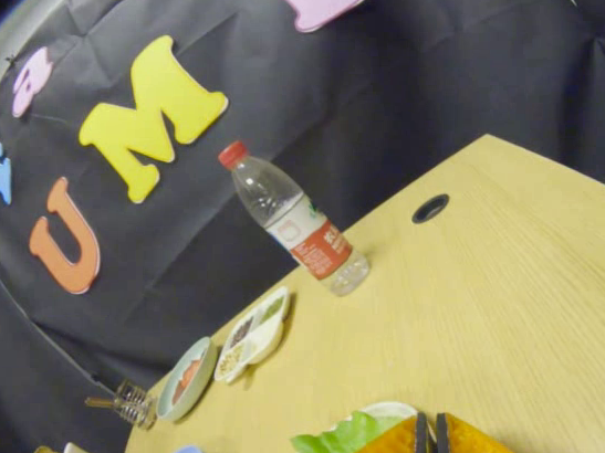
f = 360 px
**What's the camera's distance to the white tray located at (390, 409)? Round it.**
20 centimeters from the camera.

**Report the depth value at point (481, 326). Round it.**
Somewhere near 22 centimeters.

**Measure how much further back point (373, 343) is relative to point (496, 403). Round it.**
Looks like 15 centimeters.

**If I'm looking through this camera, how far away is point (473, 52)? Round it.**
Looks like 58 centimeters.

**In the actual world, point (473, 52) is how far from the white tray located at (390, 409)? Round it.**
Roughly 72 centimeters.

